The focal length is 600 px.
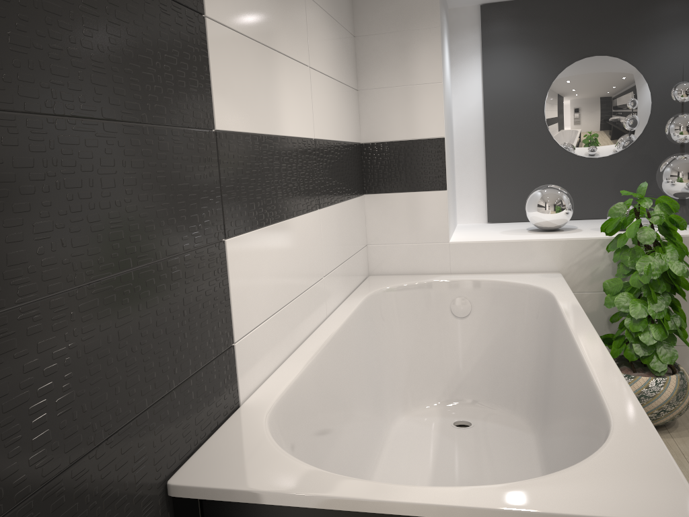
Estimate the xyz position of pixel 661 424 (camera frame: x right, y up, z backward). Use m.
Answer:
(1.44, -0.84, -2.71)

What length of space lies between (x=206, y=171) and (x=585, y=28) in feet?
10.0

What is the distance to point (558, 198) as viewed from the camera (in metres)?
3.26

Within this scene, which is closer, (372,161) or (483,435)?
(483,435)

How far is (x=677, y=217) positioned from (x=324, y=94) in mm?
1643

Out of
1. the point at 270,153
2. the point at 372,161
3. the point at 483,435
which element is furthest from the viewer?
the point at 372,161

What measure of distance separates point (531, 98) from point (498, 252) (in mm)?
1204

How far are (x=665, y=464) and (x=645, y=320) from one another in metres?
1.65

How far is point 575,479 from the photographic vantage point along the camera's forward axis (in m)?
1.14

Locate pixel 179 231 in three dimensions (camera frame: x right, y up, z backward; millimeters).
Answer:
(-366, 16, -1325)

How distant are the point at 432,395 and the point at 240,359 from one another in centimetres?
169

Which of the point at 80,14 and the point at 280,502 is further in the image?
the point at 280,502

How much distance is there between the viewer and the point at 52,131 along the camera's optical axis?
947 millimetres

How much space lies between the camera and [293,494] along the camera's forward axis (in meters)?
1.15

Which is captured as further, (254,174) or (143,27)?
(254,174)

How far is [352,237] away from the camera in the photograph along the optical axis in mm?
2977

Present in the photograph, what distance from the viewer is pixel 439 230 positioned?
10.5 ft

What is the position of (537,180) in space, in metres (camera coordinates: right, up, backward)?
(1.24, 0.37, -3.83)

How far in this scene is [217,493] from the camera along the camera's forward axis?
1.19 meters

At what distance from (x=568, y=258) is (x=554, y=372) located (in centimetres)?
87

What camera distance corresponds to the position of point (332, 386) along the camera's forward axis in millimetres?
2112

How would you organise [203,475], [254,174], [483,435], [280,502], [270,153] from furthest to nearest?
[483,435] > [270,153] > [254,174] > [203,475] > [280,502]

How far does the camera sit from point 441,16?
3181mm
